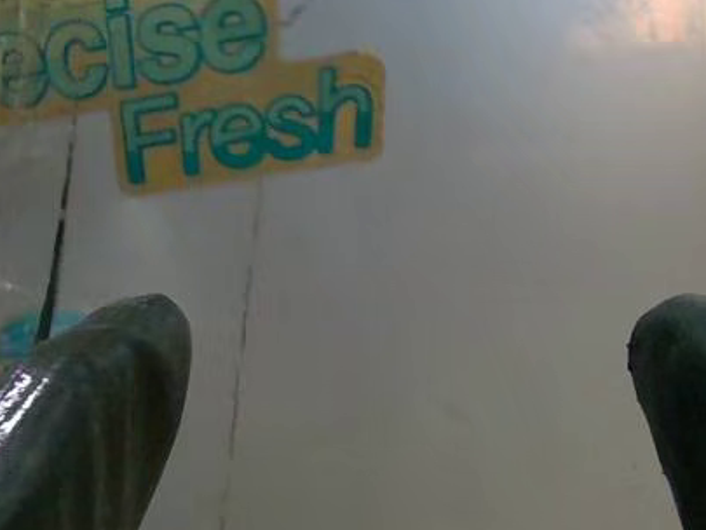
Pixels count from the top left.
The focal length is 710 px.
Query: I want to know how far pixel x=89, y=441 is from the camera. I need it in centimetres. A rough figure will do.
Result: 7 cm
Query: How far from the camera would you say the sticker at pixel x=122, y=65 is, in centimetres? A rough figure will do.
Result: 24 cm
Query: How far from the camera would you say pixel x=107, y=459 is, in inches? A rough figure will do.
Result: 3 in
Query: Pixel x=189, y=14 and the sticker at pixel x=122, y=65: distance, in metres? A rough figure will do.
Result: 0.03 m
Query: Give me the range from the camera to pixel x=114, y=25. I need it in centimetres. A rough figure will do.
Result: 23 cm
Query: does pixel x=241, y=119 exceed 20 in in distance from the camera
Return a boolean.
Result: false
